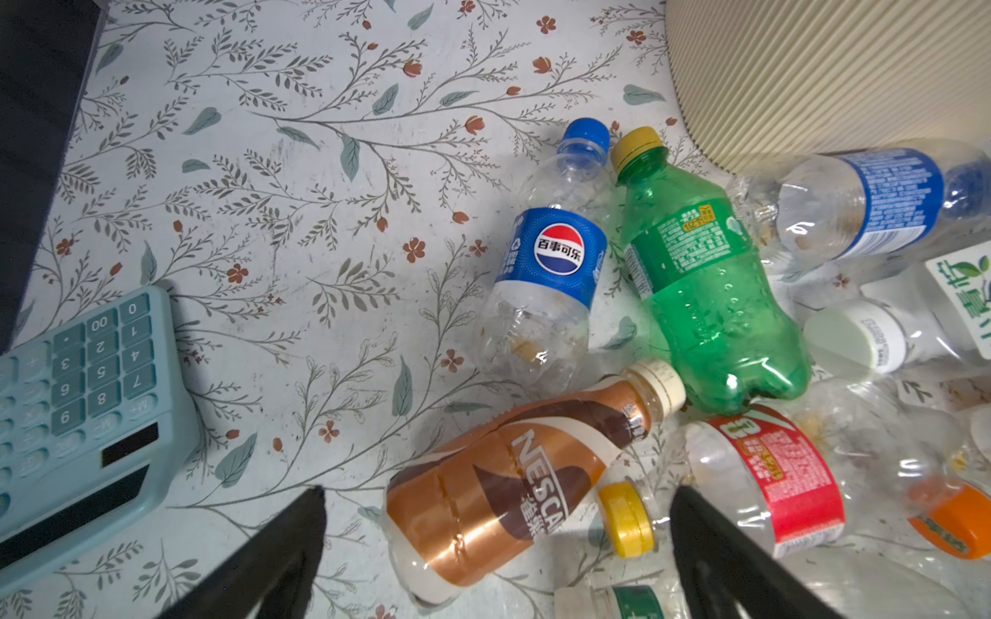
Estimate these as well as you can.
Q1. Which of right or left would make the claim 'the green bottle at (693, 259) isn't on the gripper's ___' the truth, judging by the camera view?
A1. Left.

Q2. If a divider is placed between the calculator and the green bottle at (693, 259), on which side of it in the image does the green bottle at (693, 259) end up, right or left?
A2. Right.

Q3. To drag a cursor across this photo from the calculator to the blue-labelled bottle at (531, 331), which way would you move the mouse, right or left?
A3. Right.

